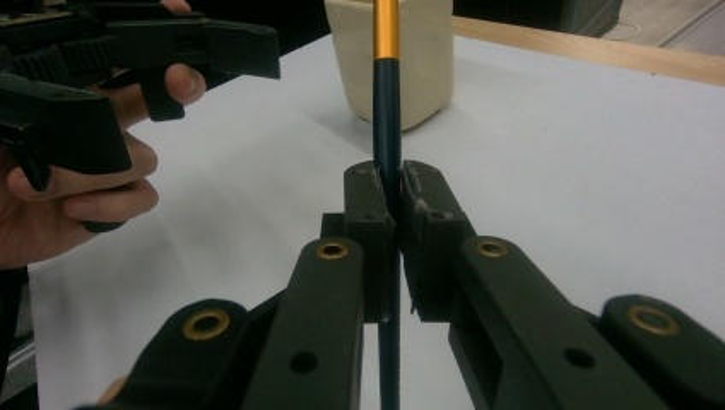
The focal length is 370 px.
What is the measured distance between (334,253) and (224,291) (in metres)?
0.194

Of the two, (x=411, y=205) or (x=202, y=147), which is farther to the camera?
(x=202, y=147)

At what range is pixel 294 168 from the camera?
322 mm

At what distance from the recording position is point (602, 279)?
0.648ft

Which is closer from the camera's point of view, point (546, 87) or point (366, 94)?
point (366, 94)

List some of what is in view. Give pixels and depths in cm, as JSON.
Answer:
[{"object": "handle", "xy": [385, 110], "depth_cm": 9.2}, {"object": "cup", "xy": [428, 58], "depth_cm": 29.3}]

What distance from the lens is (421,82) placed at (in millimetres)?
301

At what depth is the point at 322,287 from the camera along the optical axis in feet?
0.201

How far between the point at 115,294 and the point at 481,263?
276 mm

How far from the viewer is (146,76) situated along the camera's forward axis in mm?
181

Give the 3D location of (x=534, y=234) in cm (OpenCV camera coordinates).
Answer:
(10.5, 1.9, 22.6)

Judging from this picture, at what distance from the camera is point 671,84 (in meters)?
0.311

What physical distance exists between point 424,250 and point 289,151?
0.936ft

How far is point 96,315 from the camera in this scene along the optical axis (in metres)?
0.248

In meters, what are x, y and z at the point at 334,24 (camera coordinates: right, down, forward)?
(-0.022, -0.144, 0.296)

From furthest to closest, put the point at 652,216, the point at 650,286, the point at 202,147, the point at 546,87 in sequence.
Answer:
the point at 202,147 > the point at 546,87 > the point at 652,216 > the point at 650,286

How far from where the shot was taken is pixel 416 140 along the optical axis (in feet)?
1.043

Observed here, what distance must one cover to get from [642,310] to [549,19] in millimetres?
1622
